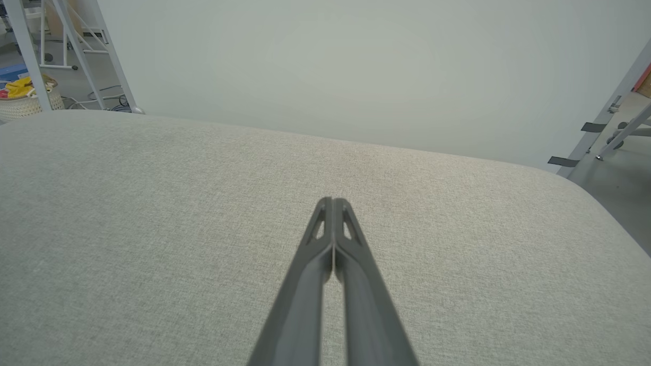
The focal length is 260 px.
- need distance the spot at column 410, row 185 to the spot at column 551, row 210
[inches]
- It comes to 7.6 in.
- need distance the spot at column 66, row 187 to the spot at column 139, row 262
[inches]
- It comes to 6.9 in.
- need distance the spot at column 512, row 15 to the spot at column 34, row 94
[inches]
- It comes to 71.9 in.
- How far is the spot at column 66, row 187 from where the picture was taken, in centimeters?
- Somewhere near 30.4 cm.
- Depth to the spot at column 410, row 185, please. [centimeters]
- Roughly 35.8 cm.
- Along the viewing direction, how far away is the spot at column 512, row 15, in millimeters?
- 463 mm.
